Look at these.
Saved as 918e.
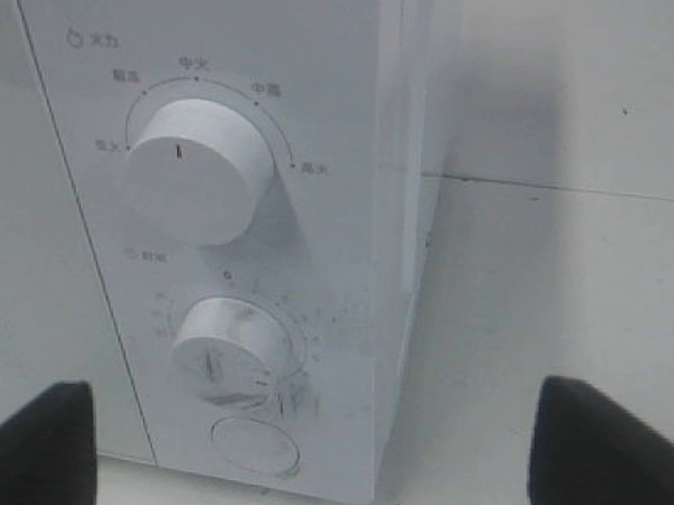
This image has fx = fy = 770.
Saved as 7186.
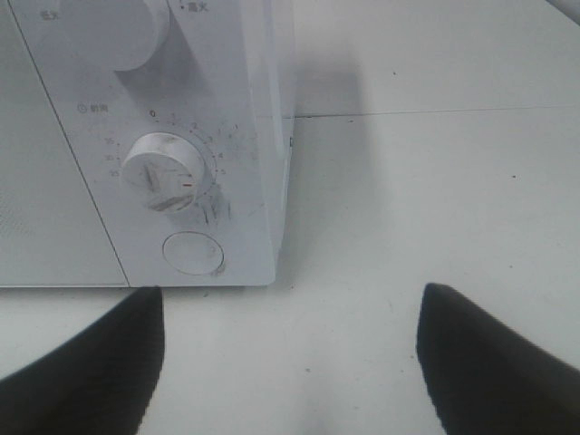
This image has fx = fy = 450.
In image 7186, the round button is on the left.
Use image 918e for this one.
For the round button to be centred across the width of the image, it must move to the right.
